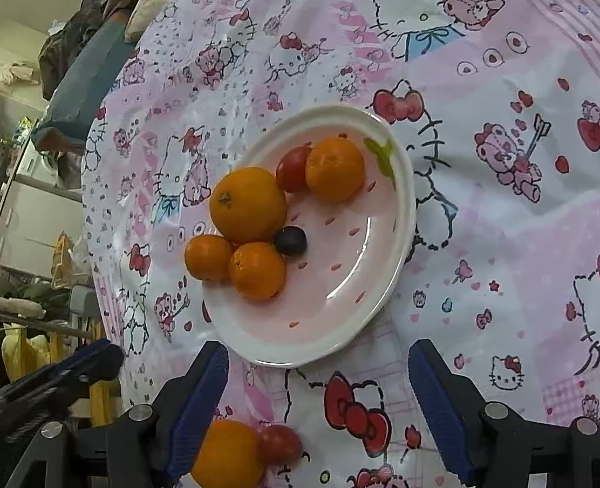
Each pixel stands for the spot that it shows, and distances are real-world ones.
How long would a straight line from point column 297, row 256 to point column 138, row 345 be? 22.3 cm
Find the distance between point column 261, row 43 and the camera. 36.3 cm
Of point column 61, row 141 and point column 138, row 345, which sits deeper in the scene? Point column 61, row 141
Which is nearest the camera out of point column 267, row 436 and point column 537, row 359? Point column 537, row 359
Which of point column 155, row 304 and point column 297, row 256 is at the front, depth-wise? Point column 297, row 256
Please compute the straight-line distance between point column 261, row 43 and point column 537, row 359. 42.2 cm
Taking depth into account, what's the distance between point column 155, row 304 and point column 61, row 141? 38.8 cm
